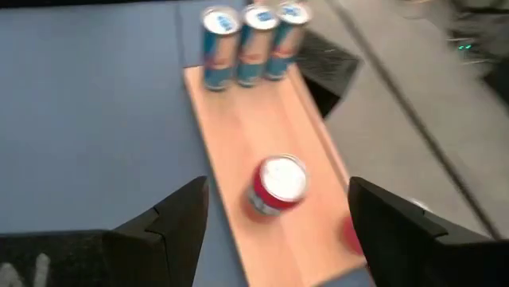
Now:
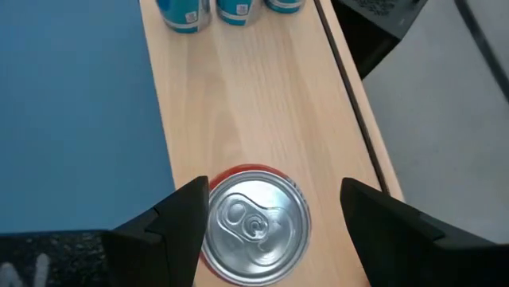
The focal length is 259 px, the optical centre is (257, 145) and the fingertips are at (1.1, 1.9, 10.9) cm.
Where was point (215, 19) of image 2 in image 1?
[233, 84]
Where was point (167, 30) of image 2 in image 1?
[206, 90]
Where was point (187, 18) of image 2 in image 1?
[219, 83]
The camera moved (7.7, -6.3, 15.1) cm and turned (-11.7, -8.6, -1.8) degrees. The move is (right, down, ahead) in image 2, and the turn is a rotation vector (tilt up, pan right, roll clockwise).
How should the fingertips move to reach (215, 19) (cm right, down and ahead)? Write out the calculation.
Match in image 1: (233, 84)
Lens distortion: small
With the camera's turn undone = (233, 84) rotated by (11.7, 8.6, 1.8) degrees = (275, 24)
Parallax in x = 275 - 215 = 60 px
Pixels from centre = 275 - 257 = 18 px
Depth = (focal length × move right - pixels from centre × move ahead) / parallax = (259 × 7.7 - 18 × 15.1) / 60 = (1994.3 - 271.8) / 60 = 1722.5 / 60 = 28.7 cm
Right of the camera ≈ -4.8 cm
Down from the camera ≈ -14.0 cm
Offset = (right, down, depth) - fingertips = (-4.8, -14.0, 28.7) - (1.1, 1.9, 10.9) = (-5.9, -15.9, 17.8) cm
Between the fingers? no
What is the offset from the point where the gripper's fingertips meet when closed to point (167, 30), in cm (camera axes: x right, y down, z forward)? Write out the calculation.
Match in image 1: (206, 90)
Lens distortion: small
With the camera's turn undone = (206, 90) rotated by (11.7, 8.6, 1.8) degrees = (246, 32)
Parallax in x = 246 - 167 = 79 px
Pixels from centre = 246 - 257 = -11 px
Depth = (focal length × move right - pixels from centre × move ahead) / parallax = (259 × 7.7 - (-11) × 15.1) / 79 = (1994.3 - (-166.1)) / 79 = 2160.4 / 79 = 27.3 cm
Right of the camera = (x - centre x) × depth / focal length = (167 - 257) × 27.3 / 259 = -9.5 cm
Down from the camera = (y - centre y) × depth / focal length = (30 - 145) × 27.3 / 259 = -12.1 cm
Offset = (right, down, depth) - fingertips = (-9.5, -12.1, 27.3) - (1.1, 1.9, 10.9) = (-10.6, -14.0, 16.4) cm
Between the fingers? no
